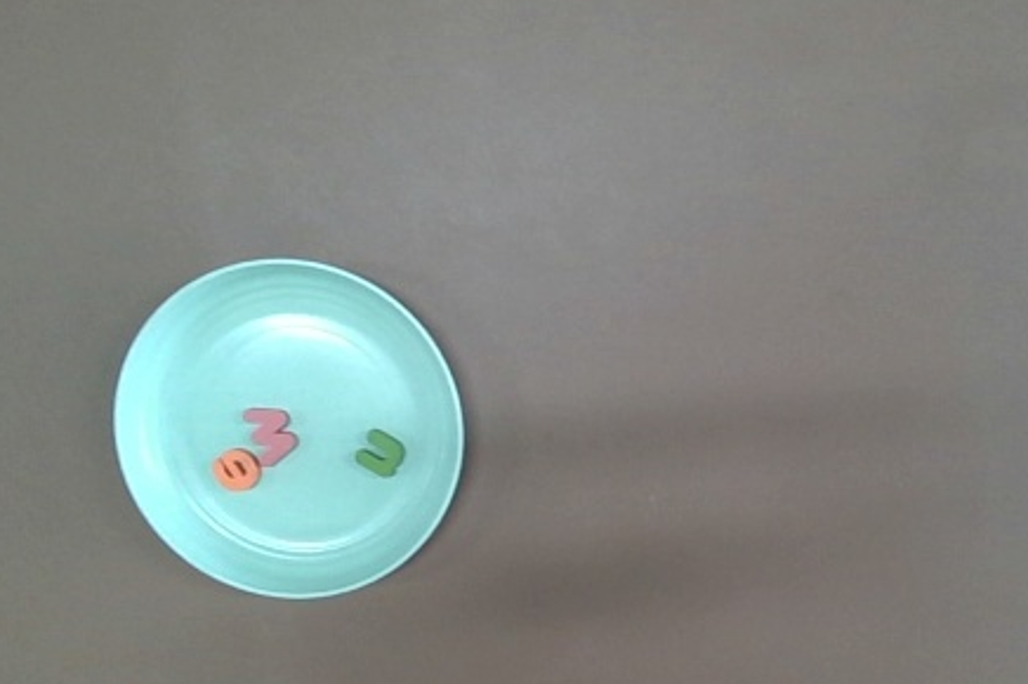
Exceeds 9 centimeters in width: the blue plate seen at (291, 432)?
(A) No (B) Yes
B
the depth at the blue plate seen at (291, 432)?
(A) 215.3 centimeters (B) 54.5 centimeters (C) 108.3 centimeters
B
